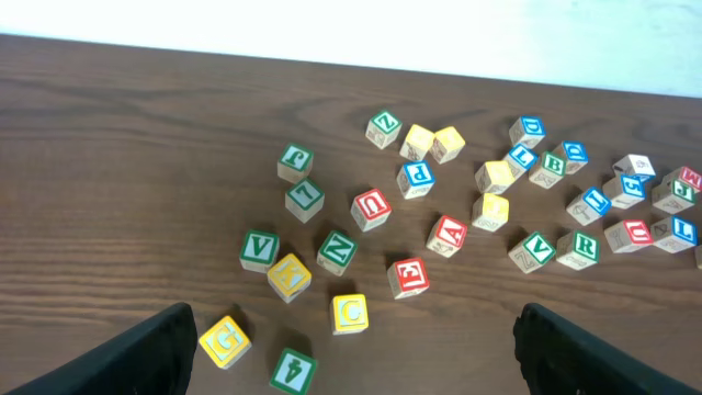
Does the green block at <340, 247> appear on the left or right relative to the tool tip? -> left
The green block at <340, 247>: how far in front of the fingers, along the direction the hand points in m? Round it. -> 0.22
